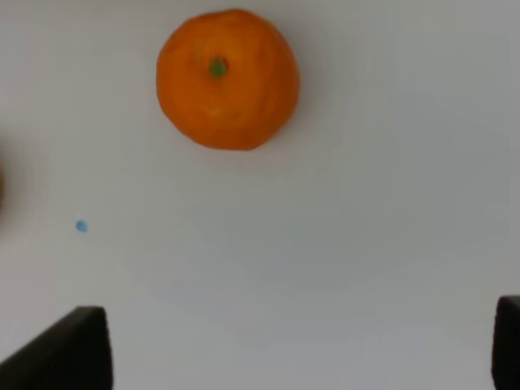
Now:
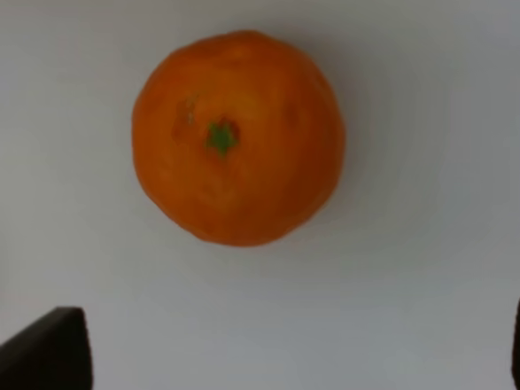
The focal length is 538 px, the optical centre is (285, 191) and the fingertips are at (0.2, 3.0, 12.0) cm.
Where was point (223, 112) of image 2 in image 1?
[219, 51]
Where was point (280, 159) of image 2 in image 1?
[253, 81]
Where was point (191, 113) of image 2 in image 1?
[198, 52]
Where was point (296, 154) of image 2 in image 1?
[264, 78]
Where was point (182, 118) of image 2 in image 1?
[192, 55]
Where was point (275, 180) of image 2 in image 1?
[251, 95]
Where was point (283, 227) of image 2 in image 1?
[258, 136]
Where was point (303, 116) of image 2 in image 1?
[267, 54]
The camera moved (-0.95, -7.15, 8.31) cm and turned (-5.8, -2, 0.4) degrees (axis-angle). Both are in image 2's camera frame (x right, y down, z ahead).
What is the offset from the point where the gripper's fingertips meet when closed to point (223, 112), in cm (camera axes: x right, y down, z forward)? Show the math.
In image 1: (219, 51)
Lens distortion: small
With the camera's turn undone = (219, 51) rotated by (5.8, 2, -0.4) degrees = (235, -8)
Shift in y = -8 - 112 = -120 px
Pixels from centre = -8 - 191 = -199 px
Depth = (focal length × move down - pixels from centre × move ahead) / shift = (538 × (-7.15) - (-199) × 8.31) / (-120) = (-3846.7 - (-1653.69)) / (-120) = -2193.01 / (-120) = 18.3 cm
Right of the camera = (x - centre x) × depth / focal length = (223 - 285) × 18.3 / 538 = -2.1 cm
Down from the camera = (y - centre y) × depth / focal length = (112 - 191) × 18.3 / 538 = -2.7 cm
From the fingertips = (right, down, depth) - fingertips = (-2.1, -2.7, 18.3) - (0.2, 3.0, 12.0) = (-2.3, -5.7, 6.3) cm
Is that point where the fingertips would close? no
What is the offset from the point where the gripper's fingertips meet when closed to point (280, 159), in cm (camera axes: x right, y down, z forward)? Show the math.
In image 1: (253, 81)
Lens distortion: small
With the camera's turn undone = (253, 81) rotated by (5.8, 2, -0.4) degrees = (270, 23)
Shift in y = 23 - 159 = -136 px
Pixels from centre = 23 - 191 = -168 px
Depth = (focal length × move down - pixels from centre × move ahead) / shift = (538 × (-7.15) - (-168) × 8.31) / (-136) = (-3846.7 - (-1396.08)) / (-136) = -2450.62 / (-136) = 18.0 cm
Right of the camera = (x - centre x) × depth / focal length = (280 - 285) × 18.0 / 538 = -0.2 cm
Down from the camera = (y - centre y) × depth / focal length = (159 - 191) × 18.0 / 538 = -1.1 cm
From the fingertips = (right, down, depth) - fingertips = (-0.2, -1.1, 18.0) - (0.2, 3.0, 12.0) = (-0.4, -4.1, 6.0) cm
Is that point where the fingertips would close? no
